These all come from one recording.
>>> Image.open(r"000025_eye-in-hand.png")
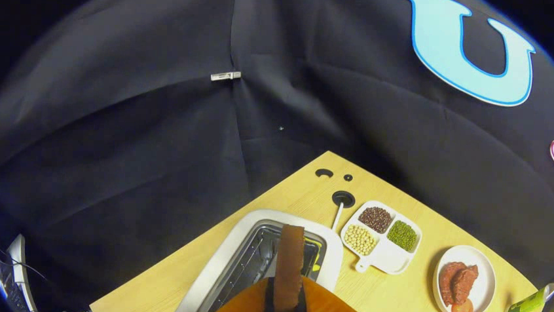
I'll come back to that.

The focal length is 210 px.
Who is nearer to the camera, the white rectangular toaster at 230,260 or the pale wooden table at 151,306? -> the white rectangular toaster
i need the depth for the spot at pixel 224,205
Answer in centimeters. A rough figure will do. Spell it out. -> eighty-five centimetres
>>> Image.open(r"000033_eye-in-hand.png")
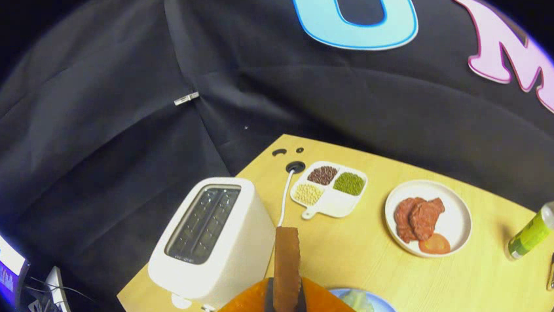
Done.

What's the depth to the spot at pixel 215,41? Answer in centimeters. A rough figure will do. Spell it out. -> sixty-seven centimetres
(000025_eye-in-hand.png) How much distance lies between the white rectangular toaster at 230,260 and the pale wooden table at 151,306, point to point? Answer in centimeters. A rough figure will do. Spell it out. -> twenty-five centimetres
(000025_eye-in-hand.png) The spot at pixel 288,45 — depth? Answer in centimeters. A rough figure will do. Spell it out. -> fifty-nine centimetres
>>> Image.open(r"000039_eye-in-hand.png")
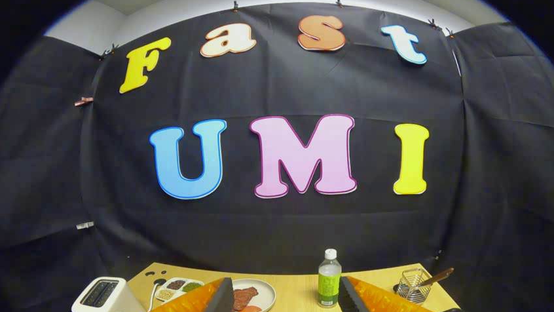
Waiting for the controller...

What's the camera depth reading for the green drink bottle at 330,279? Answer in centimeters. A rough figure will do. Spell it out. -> forty-two centimetres
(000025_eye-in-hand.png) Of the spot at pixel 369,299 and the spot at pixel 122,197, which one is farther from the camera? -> the spot at pixel 122,197
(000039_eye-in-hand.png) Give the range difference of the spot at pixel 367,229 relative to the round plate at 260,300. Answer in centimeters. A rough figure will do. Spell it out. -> twenty-one centimetres
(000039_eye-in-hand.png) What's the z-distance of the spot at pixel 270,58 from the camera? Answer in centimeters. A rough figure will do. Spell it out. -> eighty-two centimetres
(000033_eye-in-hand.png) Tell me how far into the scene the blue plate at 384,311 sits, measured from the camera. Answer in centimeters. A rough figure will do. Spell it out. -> twenty-one centimetres
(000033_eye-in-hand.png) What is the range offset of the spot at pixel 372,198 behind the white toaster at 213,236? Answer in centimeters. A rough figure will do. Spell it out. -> nineteen centimetres
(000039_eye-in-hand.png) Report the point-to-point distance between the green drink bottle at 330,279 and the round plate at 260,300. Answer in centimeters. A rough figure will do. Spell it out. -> twenty-five centimetres
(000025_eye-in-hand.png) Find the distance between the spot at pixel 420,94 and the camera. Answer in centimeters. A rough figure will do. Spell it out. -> forty centimetres
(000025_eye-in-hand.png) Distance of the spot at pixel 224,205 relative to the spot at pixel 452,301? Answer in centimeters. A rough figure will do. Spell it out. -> eighty-six centimetres
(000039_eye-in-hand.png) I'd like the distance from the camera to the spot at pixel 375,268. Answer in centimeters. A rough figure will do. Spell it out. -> sixty-nine centimetres
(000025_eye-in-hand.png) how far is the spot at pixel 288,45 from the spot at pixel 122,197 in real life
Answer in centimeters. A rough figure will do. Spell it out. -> seventy-five centimetres
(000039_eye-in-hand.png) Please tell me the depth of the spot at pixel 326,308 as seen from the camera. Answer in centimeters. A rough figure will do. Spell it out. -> forty-three centimetres
